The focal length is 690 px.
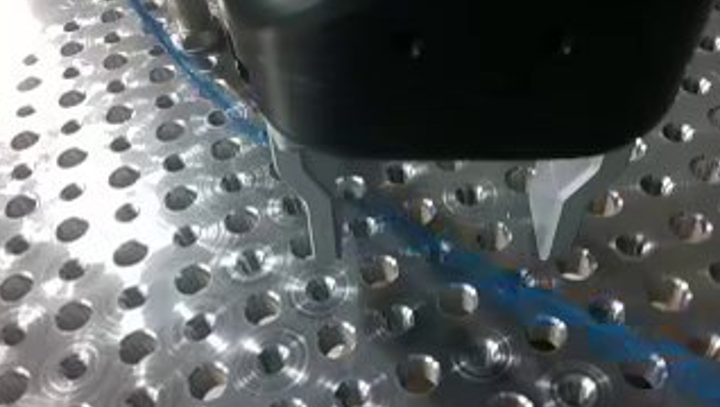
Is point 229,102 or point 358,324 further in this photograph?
point 229,102

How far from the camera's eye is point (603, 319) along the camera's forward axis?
5.72 inches

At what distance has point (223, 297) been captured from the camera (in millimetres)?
163

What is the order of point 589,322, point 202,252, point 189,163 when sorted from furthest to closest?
point 189,163, point 202,252, point 589,322

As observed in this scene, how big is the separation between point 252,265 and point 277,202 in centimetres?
2.0

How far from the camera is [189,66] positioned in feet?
0.737

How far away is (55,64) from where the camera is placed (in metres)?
0.236

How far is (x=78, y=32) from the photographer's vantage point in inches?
9.71

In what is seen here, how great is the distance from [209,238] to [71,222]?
0.040 m

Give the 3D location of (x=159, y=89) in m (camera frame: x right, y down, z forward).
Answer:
(-0.062, -0.036, 0.219)

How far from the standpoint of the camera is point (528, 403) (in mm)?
135

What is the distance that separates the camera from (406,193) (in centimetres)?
17.6

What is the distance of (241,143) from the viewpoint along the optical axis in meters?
0.197

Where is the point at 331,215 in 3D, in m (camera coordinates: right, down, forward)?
(-0.006, 0.003, 0.152)

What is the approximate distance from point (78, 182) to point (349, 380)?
10.2 cm

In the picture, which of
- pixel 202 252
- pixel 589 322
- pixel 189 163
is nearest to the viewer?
pixel 589 322

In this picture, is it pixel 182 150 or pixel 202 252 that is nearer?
pixel 202 252

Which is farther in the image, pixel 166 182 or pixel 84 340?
pixel 166 182

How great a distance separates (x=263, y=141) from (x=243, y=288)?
0.165ft

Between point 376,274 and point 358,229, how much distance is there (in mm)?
15

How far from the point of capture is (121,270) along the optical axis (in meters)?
0.173

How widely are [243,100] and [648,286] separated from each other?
126 millimetres

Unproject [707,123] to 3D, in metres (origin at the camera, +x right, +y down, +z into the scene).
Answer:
(0.090, -0.021, 0.177)
